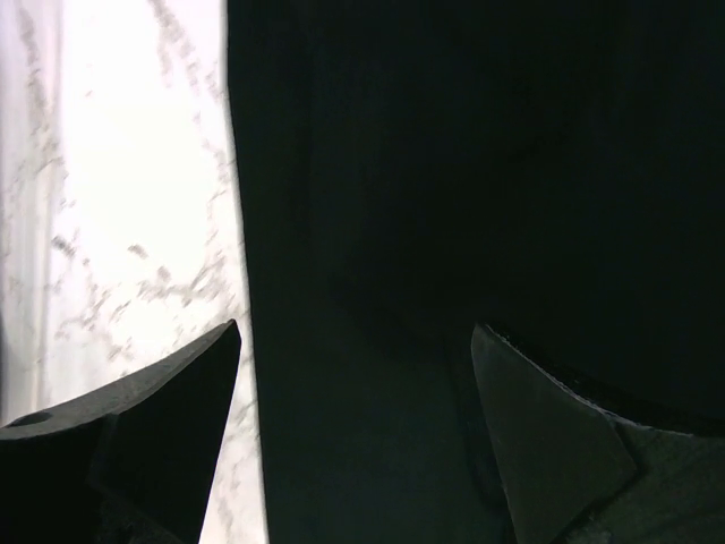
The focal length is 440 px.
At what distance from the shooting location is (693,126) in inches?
4.67

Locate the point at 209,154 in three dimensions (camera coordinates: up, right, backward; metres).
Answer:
(0.053, -0.068, -0.197)

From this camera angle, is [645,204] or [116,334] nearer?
[645,204]

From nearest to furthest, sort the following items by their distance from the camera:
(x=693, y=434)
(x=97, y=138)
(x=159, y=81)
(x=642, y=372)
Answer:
1. (x=693, y=434)
2. (x=642, y=372)
3. (x=159, y=81)
4. (x=97, y=138)

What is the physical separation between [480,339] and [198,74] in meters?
0.157

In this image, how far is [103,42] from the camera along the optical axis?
20.5 cm

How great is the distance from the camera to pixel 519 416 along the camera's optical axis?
10.5 centimetres

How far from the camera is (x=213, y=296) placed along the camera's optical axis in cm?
22.1

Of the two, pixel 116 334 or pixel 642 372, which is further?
pixel 116 334

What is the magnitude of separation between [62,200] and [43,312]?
0.091 m

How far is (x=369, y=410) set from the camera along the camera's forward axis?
0.195 m

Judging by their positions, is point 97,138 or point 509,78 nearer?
point 509,78

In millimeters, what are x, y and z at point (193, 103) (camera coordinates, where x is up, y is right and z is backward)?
(74, -73, -193)

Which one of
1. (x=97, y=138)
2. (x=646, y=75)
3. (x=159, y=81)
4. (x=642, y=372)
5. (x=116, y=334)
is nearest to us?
(x=646, y=75)

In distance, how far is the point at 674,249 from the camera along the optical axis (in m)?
0.128

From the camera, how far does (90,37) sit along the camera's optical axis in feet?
0.681

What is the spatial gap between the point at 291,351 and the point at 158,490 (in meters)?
0.118

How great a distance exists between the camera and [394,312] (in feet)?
0.575

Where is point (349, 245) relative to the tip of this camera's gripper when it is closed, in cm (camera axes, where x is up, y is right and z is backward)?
(3.2, -0.2, -2.8)

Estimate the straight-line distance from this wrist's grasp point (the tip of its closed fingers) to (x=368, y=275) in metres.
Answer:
0.034

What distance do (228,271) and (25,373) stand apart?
23.7 cm

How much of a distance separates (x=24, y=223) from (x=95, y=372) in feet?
0.341

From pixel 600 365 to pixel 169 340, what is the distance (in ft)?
0.693

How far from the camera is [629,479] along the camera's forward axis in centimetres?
6.3

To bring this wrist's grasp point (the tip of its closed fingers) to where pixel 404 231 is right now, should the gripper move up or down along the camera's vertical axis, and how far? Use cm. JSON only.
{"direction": "up", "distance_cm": 3.6}

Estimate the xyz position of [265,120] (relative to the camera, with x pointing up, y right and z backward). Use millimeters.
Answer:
(62, -39, -179)

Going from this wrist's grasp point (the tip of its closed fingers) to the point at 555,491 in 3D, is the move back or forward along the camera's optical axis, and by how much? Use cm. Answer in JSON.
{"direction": "back", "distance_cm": 6.3}
